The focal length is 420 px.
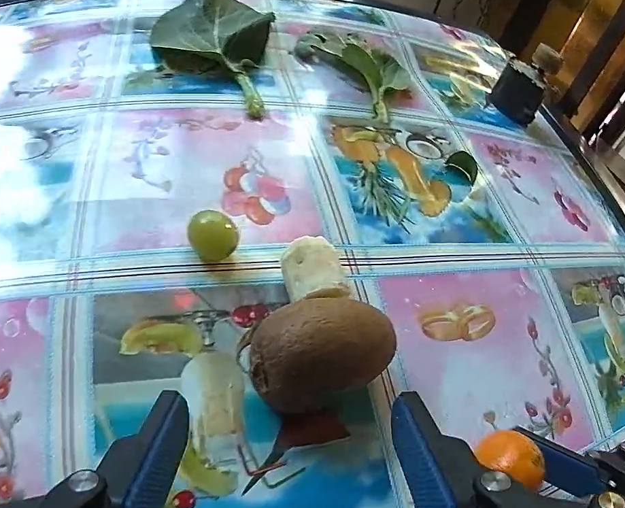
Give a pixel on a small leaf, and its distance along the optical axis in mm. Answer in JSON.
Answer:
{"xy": [462, 168], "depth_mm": 306}

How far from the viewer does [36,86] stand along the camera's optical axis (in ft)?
0.849

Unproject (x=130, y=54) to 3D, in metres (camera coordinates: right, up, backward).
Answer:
(-0.151, 0.175, -0.306)

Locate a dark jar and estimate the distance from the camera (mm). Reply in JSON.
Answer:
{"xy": [517, 87], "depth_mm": 385}

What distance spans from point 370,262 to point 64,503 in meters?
0.193

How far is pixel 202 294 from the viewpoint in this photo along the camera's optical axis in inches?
7.53

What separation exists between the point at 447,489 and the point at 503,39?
1.551 meters

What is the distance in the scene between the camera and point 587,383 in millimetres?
220

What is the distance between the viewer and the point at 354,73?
1.189 ft

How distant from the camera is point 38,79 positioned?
264mm

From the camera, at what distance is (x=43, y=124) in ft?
0.774

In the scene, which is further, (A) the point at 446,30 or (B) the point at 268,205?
(A) the point at 446,30

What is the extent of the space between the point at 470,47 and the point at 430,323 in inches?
16.56

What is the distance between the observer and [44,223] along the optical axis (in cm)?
19.2

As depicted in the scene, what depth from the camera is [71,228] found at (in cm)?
19.5

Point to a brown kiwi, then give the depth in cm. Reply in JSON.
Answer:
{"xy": [322, 352], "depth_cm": 14.4}

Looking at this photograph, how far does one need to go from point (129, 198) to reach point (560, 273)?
0.294 meters

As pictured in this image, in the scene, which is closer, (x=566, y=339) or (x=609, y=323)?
(x=566, y=339)

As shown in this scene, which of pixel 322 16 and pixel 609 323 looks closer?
pixel 609 323

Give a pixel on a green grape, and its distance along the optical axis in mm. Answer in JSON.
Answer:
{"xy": [213, 235], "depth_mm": 192}

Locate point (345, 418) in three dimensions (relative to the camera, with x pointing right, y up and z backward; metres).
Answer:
(0.015, -0.072, -0.174)
